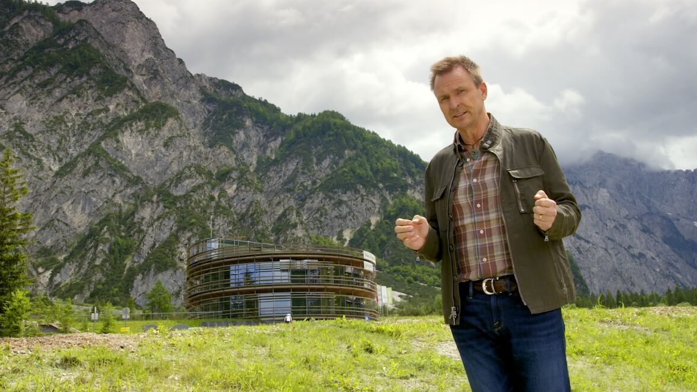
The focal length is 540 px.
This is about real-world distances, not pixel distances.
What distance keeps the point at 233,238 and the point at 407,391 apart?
2192 inches

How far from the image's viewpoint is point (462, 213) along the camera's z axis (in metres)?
3.68

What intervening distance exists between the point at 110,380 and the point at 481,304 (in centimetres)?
715

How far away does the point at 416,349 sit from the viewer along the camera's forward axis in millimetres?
13480

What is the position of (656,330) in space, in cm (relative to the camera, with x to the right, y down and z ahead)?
(966, 421, 1690)

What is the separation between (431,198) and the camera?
13.3ft

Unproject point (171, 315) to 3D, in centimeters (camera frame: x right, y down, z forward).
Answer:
(-2113, 1435, 6436)

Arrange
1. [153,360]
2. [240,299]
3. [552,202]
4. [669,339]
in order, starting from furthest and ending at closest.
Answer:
[240,299] → [669,339] → [153,360] → [552,202]

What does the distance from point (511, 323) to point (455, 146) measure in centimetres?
128

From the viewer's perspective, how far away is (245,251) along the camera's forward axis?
54.0 meters

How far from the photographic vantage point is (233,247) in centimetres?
5337

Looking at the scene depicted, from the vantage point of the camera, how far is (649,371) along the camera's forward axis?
1125cm

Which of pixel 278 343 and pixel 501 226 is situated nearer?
pixel 501 226

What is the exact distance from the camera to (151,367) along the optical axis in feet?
30.8

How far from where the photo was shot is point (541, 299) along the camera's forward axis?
3302 mm

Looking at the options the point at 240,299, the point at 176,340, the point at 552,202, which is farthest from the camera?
the point at 240,299

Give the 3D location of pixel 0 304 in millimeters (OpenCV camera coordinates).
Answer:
(-24242, 7570, 37479)

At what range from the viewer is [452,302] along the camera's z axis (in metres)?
3.60

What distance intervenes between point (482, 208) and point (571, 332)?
46.7 ft

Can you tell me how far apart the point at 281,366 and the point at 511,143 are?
8158 mm

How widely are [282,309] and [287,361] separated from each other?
4303 centimetres

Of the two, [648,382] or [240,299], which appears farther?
[240,299]

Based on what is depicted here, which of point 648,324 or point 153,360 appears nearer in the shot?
point 153,360
